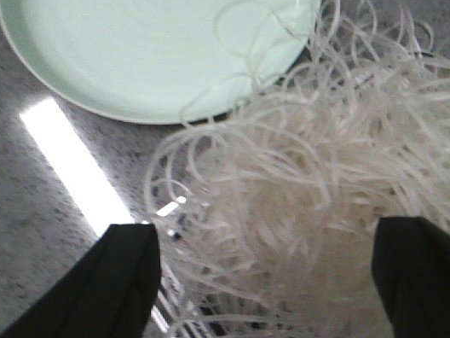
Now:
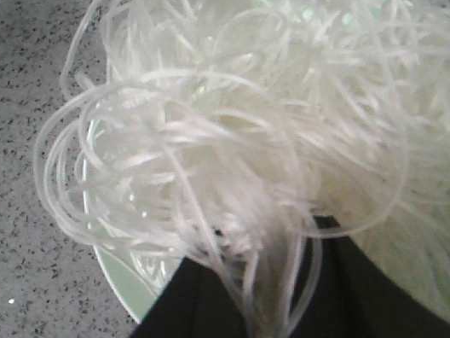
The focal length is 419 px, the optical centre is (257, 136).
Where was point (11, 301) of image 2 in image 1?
out of view
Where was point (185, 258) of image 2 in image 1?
on the gripper
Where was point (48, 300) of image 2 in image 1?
out of view
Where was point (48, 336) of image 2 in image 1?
out of view
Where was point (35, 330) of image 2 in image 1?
out of view
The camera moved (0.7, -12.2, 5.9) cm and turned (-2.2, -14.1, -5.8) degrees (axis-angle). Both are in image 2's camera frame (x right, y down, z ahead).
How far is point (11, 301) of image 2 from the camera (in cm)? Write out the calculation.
Same point in image 1: out of view, so can't triangulate
Depth ≈ 21.2 cm
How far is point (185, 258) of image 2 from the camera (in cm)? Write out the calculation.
Same point in image 1: it moves with the camera, so can't triangulate
Depth ≈ 9.5 cm
